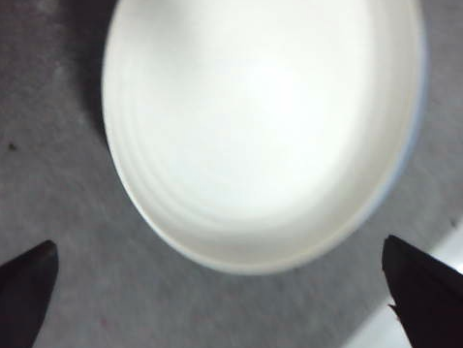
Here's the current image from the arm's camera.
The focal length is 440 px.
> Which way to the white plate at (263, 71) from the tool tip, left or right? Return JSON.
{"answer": "right"}
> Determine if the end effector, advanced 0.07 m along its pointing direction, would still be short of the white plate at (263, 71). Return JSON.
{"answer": true}
